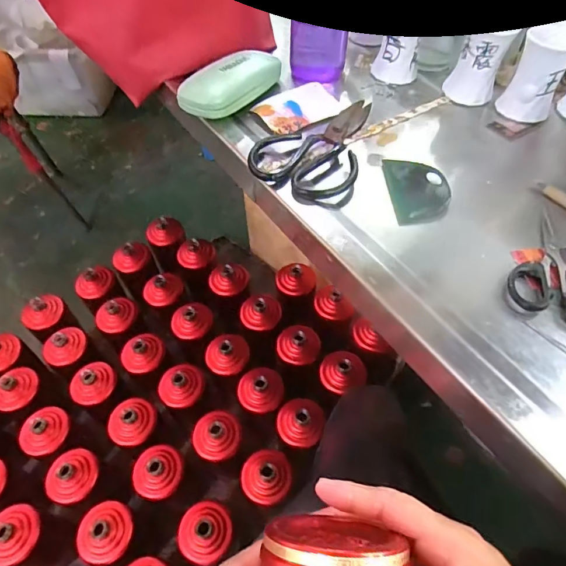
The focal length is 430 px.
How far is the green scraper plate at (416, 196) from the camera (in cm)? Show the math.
Edges: (387, 190), (451, 191)
Physical size: about 6.3 cm
Size in pixels = sqrt((451 - 387)^2 + (191 - 190)^2) = 64 px
Depth = focal length * physical size / size in pixels = 430 * 6.3 / 64 = 42.3 cm
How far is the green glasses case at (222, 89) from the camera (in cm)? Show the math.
Edges: (181, 109), (279, 59)
Physical size: about 13.0 cm
Size in pixels = sqrt((279 - 181)^2 + (109 - 59)^2) = 110 px
Depth = focal length * physical size / size in pixels = 430 * 13.0 / 110 = 50.8 cm
